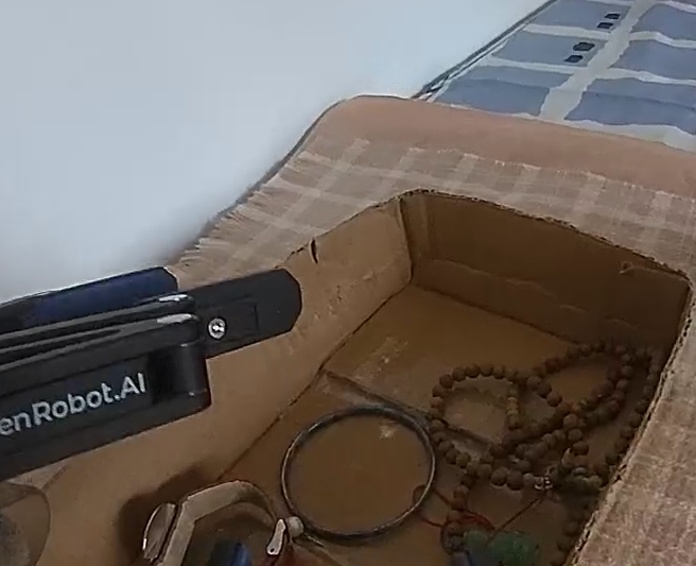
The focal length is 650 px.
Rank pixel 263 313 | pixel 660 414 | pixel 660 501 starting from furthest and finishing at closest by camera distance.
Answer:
pixel 660 414
pixel 660 501
pixel 263 313

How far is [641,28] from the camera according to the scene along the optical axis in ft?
2.475

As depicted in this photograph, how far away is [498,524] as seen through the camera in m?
0.240

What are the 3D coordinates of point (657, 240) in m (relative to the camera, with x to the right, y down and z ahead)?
(0.189, -0.031, 0.371)

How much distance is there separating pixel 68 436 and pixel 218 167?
0.398 m

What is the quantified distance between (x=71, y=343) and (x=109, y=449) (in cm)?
14.9

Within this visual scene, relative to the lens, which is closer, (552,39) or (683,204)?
(683,204)

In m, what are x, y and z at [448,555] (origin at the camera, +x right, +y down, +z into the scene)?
(0.039, 0.105, 0.235)

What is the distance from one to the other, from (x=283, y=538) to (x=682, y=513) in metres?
0.162

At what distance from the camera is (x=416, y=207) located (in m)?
0.340

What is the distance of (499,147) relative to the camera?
0.491 metres

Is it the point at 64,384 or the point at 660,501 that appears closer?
the point at 64,384

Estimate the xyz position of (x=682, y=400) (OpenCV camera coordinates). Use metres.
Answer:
(0.157, 0.050, 0.274)

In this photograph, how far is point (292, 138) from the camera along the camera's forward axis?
547 millimetres

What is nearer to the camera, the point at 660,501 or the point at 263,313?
the point at 263,313

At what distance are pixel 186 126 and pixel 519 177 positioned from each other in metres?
0.239

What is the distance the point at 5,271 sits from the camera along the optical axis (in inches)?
14.17

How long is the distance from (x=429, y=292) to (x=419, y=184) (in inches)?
5.27

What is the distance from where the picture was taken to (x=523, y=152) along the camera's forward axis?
0.480m

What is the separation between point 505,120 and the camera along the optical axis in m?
0.525

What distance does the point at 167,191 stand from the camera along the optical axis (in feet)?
1.481

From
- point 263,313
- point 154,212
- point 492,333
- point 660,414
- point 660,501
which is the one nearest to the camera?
point 263,313

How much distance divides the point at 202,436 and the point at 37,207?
0.195 m
